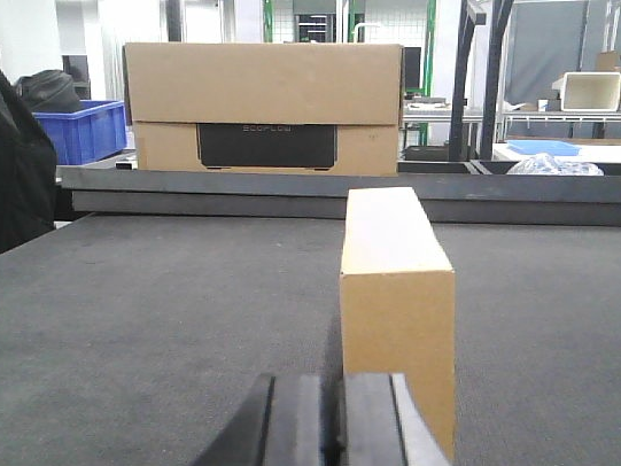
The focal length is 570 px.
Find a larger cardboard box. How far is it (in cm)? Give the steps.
Location: (233, 108)
Endpoints: (131, 106), (400, 110)
Size in pixels = sqrt((400 - 131)^2 + (110 - 106)^2) = 269 px
Actual size: about 45.5 cm
Depth = focal length * actual size / size in pixels = 570 * 45.5 / 269 = 96.4 cm
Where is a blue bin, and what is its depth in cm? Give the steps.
Location: (85, 137)
Endpoints: (79, 112), (92, 160)
Size in pixels = sqrt((92 - 79)^2 + (160 - 112)^2) = 50 px
Actual size: about 14.8 cm
Depth = focal length * actual size / size in pixels = 570 * 14.8 / 50 = 168.7 cm
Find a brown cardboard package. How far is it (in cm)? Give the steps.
Location: (396, 280)
Endpoints: (341, 323), (453, 323)
Size in pixels = 453 - 341 = 112 px
Actual size: about 5.4 cm
Depth = focal length * actual size / size in pixels = 570 * 5.4 / 112 = 27.5 cm
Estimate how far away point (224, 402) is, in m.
0.435
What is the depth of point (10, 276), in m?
0.720
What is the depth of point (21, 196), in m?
1.109
